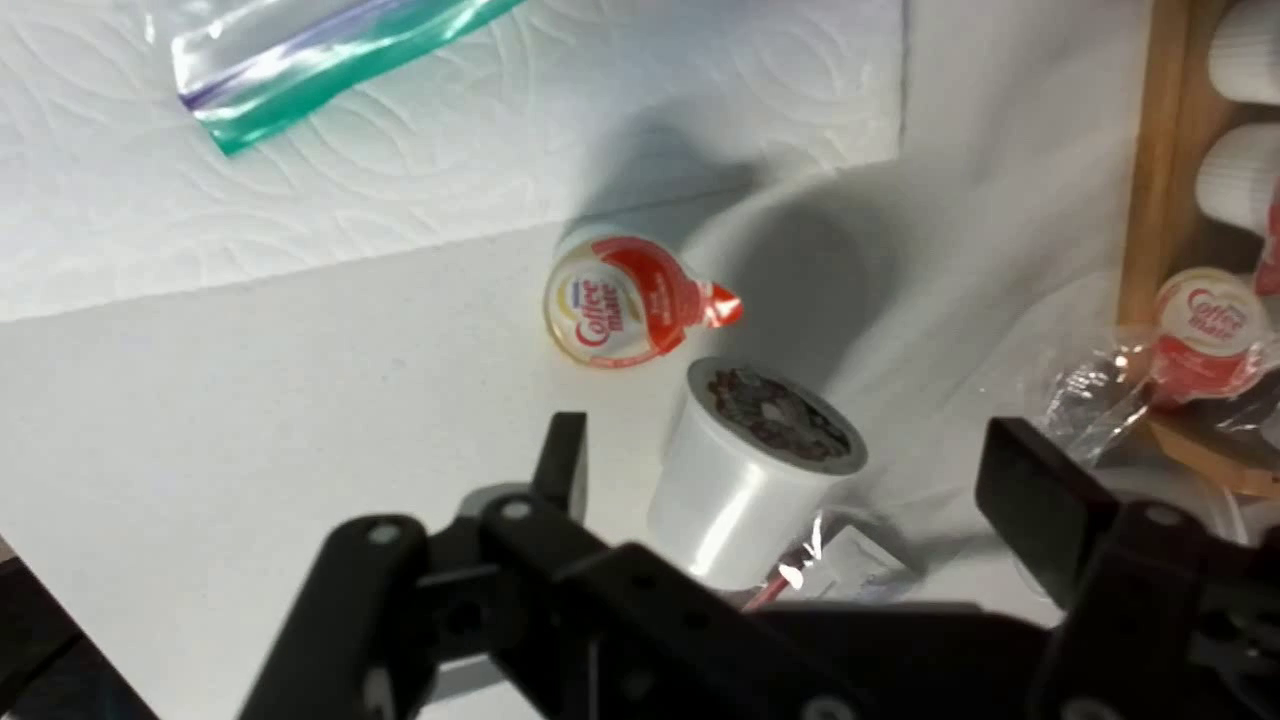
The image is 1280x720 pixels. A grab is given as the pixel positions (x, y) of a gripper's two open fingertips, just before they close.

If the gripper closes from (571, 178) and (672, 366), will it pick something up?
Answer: No

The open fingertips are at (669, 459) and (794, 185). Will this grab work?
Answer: No

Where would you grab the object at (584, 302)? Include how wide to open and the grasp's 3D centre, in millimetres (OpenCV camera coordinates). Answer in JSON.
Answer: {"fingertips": [[503, 328], [753, 239]], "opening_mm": 67, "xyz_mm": [-4, -20, 187]}

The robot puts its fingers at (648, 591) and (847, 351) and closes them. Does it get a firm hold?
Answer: Yes

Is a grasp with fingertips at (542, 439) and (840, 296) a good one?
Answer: No

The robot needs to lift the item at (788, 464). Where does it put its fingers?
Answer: [[609, 538], [881, 390]]

